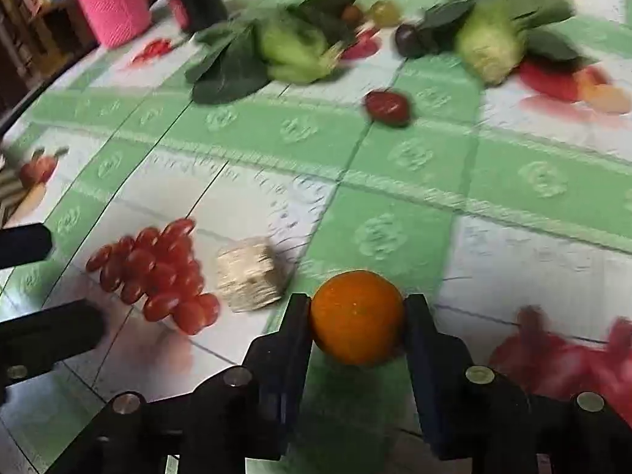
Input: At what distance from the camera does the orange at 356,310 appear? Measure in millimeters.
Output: around 105 mm
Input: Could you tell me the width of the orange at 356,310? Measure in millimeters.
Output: around 28 mm
